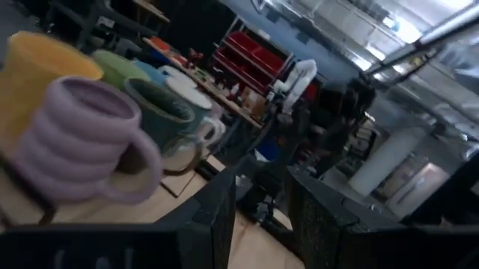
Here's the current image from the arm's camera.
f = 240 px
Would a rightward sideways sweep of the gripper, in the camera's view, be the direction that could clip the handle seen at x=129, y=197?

no

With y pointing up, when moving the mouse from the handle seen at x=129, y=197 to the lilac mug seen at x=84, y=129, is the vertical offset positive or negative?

positive

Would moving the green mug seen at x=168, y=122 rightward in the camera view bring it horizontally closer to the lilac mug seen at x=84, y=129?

no

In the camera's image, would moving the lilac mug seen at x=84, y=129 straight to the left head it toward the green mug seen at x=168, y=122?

no

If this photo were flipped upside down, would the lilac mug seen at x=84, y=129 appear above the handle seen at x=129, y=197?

no

